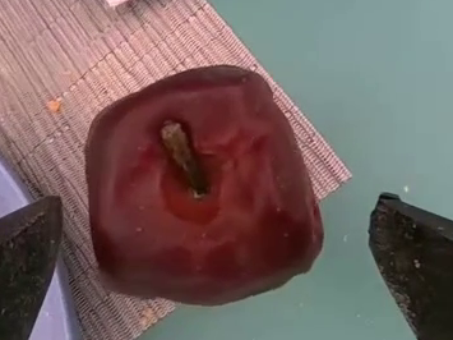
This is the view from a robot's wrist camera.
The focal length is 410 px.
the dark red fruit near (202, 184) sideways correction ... 0.4 cm to the left
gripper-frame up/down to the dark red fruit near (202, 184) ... 1.6 cm up
